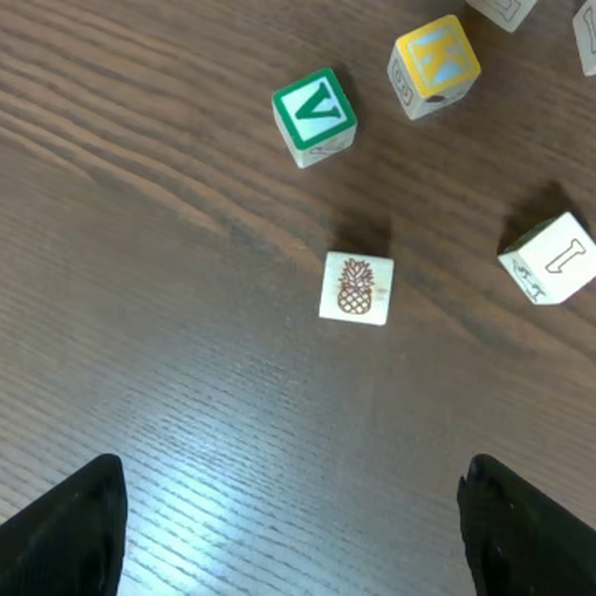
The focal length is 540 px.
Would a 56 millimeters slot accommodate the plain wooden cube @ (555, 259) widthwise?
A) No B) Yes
B
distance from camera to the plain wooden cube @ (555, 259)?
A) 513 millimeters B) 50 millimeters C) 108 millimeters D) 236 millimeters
D
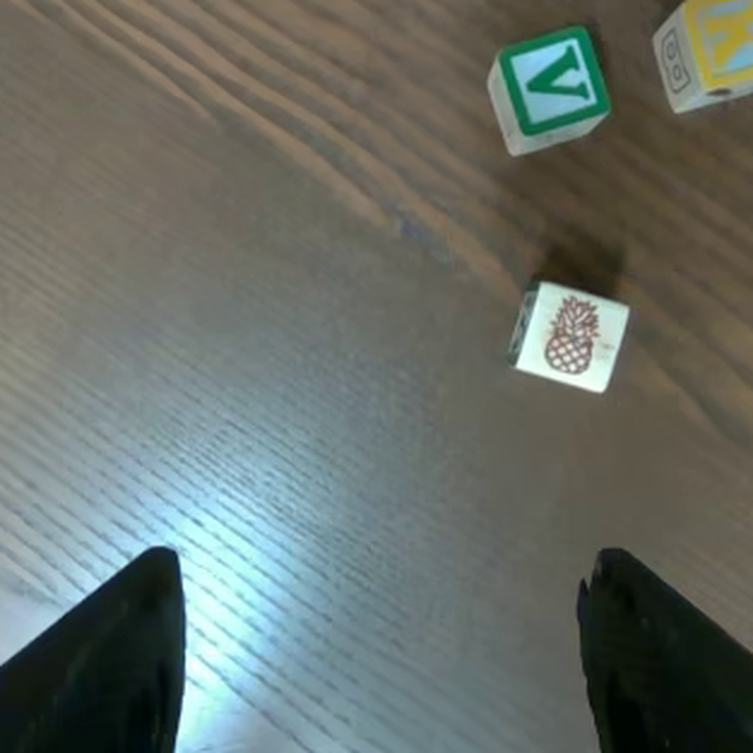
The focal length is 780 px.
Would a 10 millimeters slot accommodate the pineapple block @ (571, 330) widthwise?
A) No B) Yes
A
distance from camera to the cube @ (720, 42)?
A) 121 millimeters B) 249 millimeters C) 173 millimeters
B
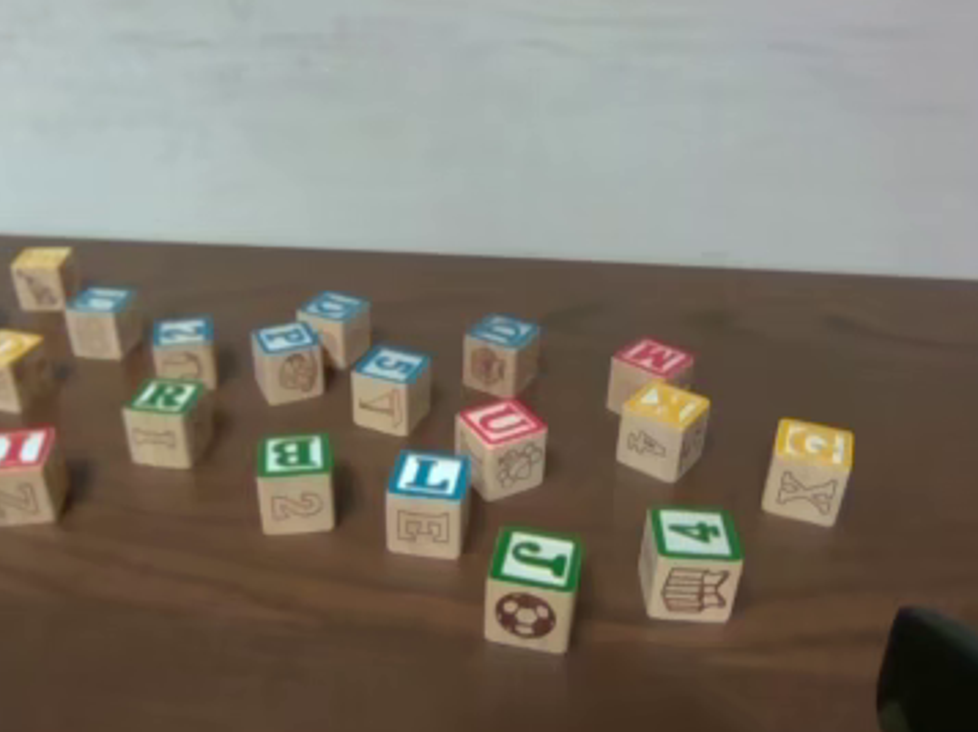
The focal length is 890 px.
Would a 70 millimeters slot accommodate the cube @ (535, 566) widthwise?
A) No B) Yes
B
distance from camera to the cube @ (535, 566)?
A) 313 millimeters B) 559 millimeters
A
